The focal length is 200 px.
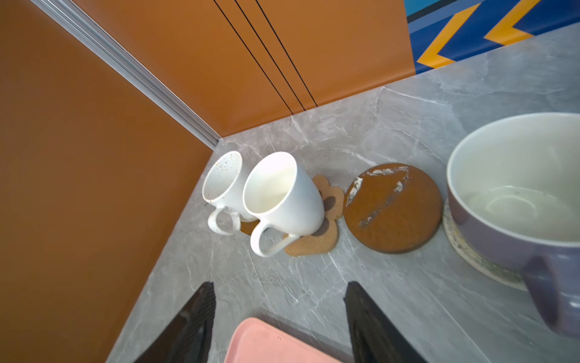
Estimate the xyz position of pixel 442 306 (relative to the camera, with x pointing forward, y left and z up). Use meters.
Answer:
(0.184, -0.145, -0.111)

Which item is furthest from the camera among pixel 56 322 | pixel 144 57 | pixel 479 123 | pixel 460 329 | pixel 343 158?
pixel 144 57

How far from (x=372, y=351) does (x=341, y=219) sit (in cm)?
22.2

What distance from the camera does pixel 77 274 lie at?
0.440 m

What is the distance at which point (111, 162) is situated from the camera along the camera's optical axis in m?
0.512

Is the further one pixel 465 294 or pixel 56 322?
pixel 56 322

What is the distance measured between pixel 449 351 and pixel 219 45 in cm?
55.8

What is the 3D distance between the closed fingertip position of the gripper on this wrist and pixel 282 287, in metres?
0.213

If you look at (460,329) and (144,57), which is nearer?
(460,329)

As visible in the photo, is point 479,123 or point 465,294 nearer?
point 465,294

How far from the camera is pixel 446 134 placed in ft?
0.857

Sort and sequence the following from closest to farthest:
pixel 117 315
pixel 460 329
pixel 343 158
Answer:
1. pixel 460 329
2. pixel 343 158
3. pixel 117 315

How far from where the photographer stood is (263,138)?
1.736 ft

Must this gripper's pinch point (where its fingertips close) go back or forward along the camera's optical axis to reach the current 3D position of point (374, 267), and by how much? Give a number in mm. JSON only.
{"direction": "forward", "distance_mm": 137}

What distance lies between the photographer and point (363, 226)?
0.251 metres

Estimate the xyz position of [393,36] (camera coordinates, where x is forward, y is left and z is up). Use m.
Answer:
(0.332, -0.181, 0.212)

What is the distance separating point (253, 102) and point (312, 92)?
17.1 cm

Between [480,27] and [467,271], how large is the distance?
0.321 metres

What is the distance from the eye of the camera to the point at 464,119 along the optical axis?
0.258m

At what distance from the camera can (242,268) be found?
34.7 cm

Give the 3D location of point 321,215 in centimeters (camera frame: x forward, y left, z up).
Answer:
(27.5, -5.2, -5.0)

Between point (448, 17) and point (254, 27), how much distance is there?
312mm

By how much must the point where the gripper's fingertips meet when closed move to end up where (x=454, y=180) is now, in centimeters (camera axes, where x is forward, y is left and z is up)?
(5.8, -13.0, 4.7)

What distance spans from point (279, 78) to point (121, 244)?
538 mm

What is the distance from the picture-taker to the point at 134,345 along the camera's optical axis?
0.406 metres

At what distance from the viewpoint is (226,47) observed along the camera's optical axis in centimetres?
44.0

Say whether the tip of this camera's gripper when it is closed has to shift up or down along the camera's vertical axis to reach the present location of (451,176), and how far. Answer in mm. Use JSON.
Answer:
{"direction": "up", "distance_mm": 50}
